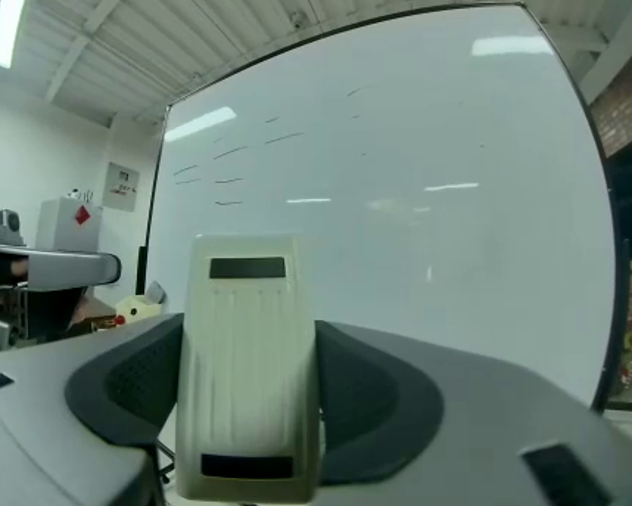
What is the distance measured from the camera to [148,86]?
1.432m

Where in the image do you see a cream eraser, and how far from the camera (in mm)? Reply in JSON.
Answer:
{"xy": [246, 365], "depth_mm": 86}

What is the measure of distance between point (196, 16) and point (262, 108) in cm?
151.8

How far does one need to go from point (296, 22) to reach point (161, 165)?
1.597 m

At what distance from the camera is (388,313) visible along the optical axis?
1.334ft

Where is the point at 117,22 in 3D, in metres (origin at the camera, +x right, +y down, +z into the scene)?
(-1.394, -1.701, 0.661)

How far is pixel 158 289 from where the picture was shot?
0.550 m

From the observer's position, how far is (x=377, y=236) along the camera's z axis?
1.350ft

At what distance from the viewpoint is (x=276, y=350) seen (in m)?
0.091

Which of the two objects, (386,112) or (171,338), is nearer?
(171,338)

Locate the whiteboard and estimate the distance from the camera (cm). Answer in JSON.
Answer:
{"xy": [435, 189], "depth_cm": 38.0}

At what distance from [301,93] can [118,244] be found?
2.712 m

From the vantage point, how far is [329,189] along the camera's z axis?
1.437 ft

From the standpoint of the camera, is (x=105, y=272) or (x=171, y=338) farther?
(x=105, y=272)

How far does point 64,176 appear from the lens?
1.266m

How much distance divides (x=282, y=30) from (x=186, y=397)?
2093 millimetres

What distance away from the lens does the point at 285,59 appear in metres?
0.467

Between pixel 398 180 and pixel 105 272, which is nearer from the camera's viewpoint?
pixel 105 272

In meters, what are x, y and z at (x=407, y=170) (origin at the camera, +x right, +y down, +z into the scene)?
(0.173, -0.144, 0.393)
